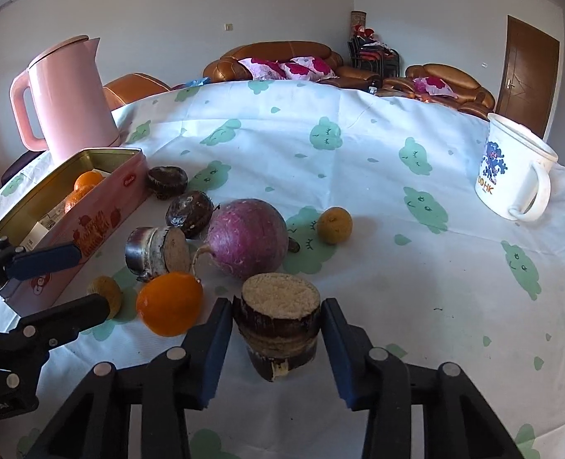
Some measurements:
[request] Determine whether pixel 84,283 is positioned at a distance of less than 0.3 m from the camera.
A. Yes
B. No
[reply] A
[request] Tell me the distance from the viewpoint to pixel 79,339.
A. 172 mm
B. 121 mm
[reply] B
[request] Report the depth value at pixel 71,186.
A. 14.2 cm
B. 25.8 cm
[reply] B
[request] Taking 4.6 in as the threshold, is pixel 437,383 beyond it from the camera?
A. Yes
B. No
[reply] B
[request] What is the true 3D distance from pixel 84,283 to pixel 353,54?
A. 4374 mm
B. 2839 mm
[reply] A
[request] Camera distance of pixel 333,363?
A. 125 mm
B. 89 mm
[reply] B
